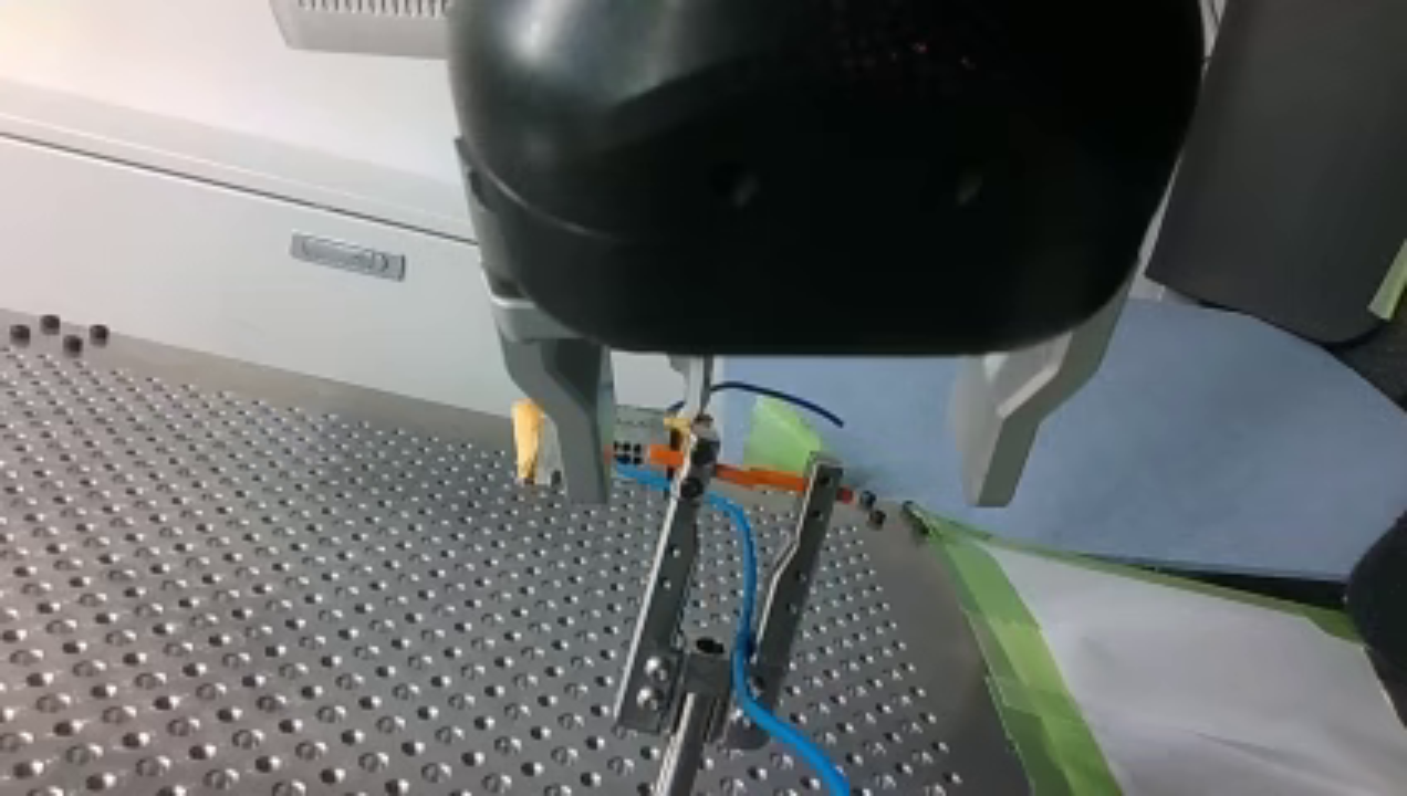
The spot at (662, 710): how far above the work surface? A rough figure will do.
approx. 11 centimeters
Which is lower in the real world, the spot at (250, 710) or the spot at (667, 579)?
the spot at (250, 710)
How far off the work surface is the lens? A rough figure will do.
approx. 22 centimeters
